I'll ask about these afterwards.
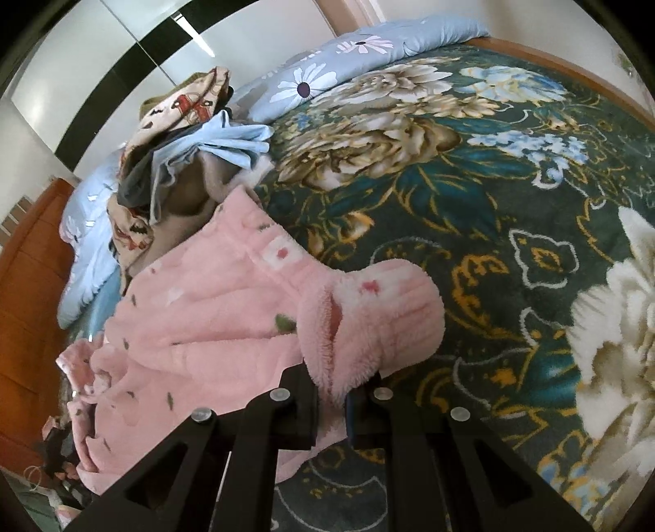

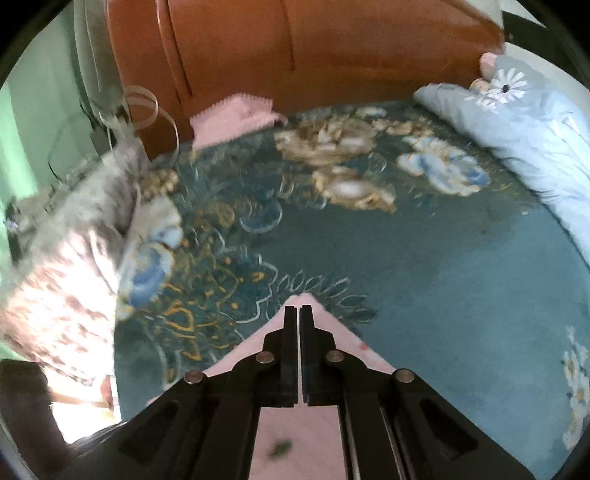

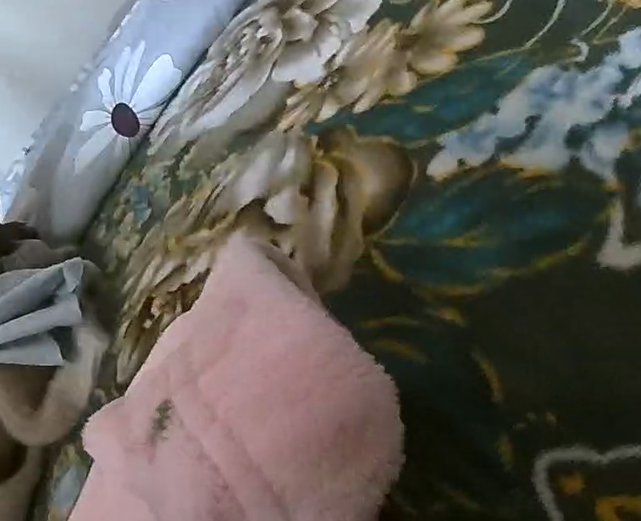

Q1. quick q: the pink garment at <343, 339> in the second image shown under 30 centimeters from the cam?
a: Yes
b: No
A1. a

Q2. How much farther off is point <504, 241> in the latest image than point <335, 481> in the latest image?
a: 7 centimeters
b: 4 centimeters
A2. a

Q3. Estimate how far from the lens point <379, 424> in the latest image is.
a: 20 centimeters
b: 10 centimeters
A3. b

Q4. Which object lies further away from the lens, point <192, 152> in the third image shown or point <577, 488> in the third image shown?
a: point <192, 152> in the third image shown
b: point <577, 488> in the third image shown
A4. a

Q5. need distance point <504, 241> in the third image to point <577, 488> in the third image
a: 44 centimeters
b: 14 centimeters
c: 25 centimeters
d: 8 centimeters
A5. d

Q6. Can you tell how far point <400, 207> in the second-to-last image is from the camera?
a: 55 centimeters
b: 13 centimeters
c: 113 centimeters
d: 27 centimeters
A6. d

